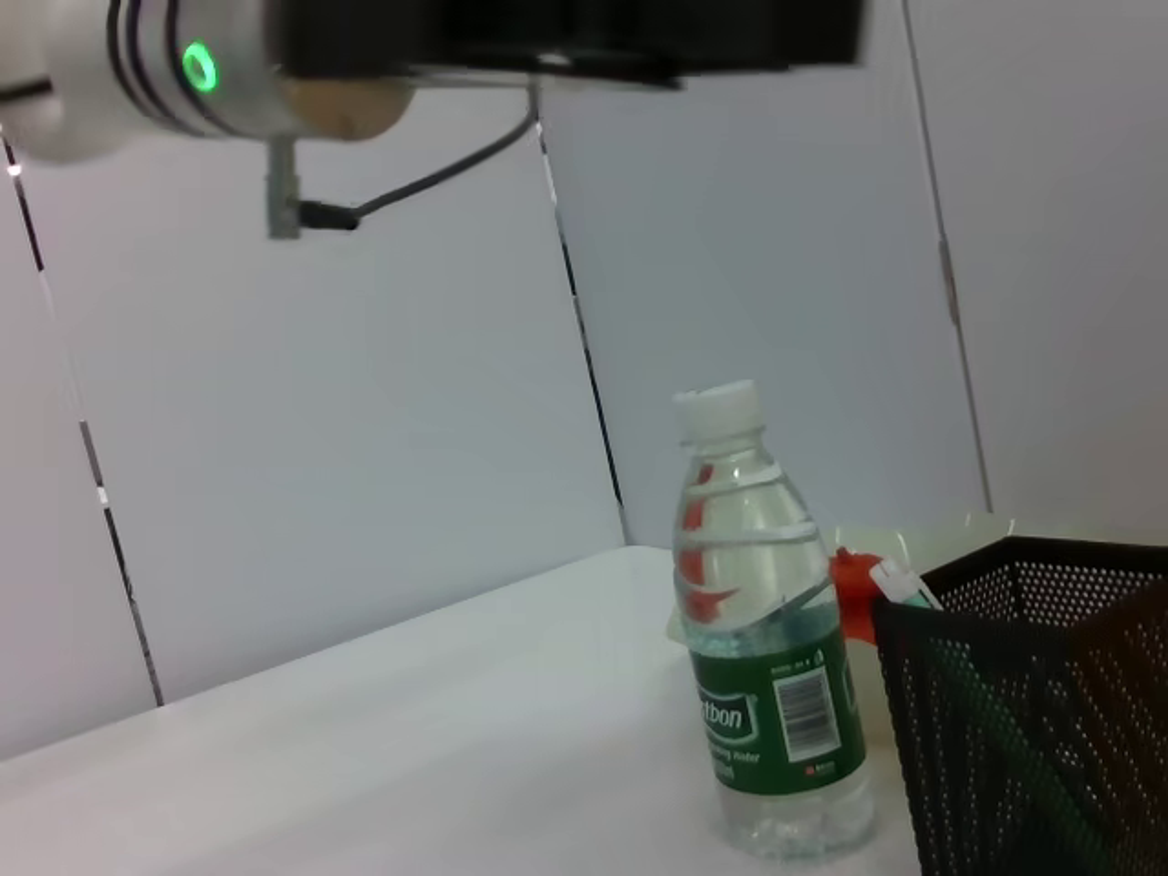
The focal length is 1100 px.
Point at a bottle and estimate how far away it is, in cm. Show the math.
Location: (756, 594)
Edges: (687, 638), (837, 608)
Size in the image = sqrt((837 - 687)^2 + (638 - 608)^2) = 153 px
Physical size ≈ 5.7 cm
Distance from the camera = focal length * physical size / size in the image = 1100 * 5.7 / 153 = 41.0 cm
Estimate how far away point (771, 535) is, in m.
0.402
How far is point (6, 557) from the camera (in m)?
0.789
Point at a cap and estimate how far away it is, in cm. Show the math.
Location: (723, 411)
Edges: (681, 421), (760, 405)
Size in the image = sqrt((760 - 681)^2 + (421 - 405)^2) = 81 px
Physical size ≈ 3.0 cm
Distance from the camera = focal length * physical size / size in the image = 1100 * 3.0 / 81 = 40.7 cm
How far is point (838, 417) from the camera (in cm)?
73.4
